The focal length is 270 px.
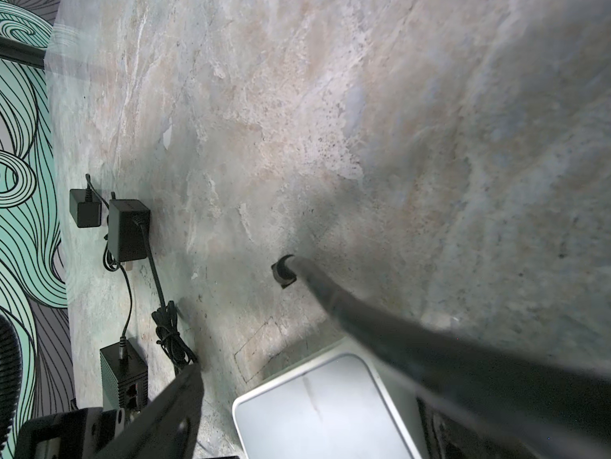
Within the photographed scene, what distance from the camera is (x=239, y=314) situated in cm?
17.8

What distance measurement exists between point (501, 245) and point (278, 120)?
4.43 inches

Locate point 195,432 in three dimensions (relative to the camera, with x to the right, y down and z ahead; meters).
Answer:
(-0.039, 0.067, 0.097)

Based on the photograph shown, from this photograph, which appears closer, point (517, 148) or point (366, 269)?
point (517, 148)

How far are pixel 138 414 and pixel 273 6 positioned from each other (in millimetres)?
171

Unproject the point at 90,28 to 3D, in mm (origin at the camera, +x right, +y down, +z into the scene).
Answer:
(-282, -246, 352)

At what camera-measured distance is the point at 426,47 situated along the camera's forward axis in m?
0.094

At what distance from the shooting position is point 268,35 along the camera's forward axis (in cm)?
14.3

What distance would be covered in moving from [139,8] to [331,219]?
280 mm

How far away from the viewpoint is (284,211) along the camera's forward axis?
5.69 inches

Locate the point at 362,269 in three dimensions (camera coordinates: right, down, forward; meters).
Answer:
(0.025, 0.016, 0.117)

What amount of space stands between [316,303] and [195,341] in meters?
0.138

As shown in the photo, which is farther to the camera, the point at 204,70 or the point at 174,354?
the point at 174,354

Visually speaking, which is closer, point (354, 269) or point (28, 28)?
point (354, 269)

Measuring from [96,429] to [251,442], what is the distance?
100mm

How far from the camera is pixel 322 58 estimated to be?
12.2 cm

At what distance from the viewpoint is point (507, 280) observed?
0.275 ft

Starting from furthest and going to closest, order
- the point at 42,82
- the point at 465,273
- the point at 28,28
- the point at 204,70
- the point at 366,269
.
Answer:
the point at 42,82 > the point at 28,28 > the point at 204,70 > the point at 366,269 > the point at 465,273

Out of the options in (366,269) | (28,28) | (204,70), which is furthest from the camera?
(28,28)

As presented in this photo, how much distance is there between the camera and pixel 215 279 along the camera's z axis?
7.66 inches

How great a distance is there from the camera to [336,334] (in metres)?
0.128

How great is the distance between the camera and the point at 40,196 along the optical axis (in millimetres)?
609

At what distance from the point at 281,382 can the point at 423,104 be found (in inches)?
4.75
